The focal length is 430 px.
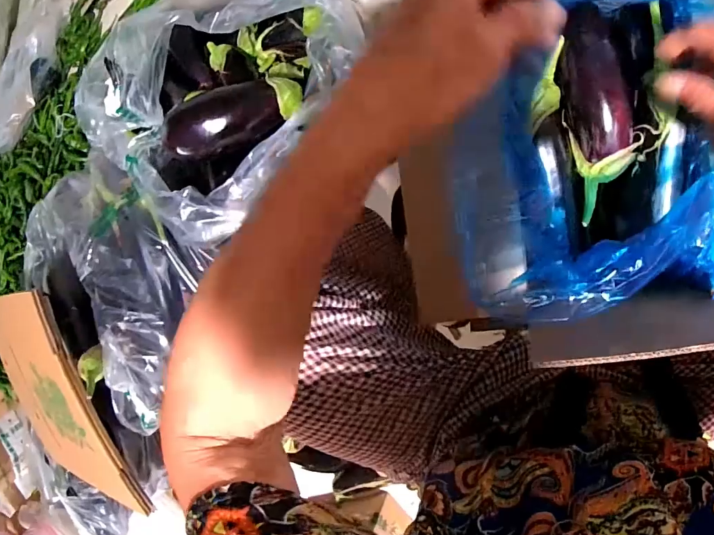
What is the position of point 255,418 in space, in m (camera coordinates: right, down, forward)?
(-0.065, 0.087, 0.238)

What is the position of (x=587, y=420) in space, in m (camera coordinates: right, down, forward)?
(0.194, 0.137, 0.315)

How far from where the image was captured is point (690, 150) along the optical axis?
277 mm

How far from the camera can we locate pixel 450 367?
37.9cm

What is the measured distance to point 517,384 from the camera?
1.269 ft

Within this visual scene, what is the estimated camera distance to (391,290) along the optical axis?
0.424 meters

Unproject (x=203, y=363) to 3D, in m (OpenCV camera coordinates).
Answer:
(-0.084, 0.048, 0.213)

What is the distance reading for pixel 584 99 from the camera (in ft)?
1.002

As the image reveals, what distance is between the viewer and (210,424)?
0.223 metres

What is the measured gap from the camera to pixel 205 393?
0.710 ft

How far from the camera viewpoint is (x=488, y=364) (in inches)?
15.42

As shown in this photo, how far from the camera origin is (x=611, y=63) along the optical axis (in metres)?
0.283

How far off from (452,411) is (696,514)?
0.808ft
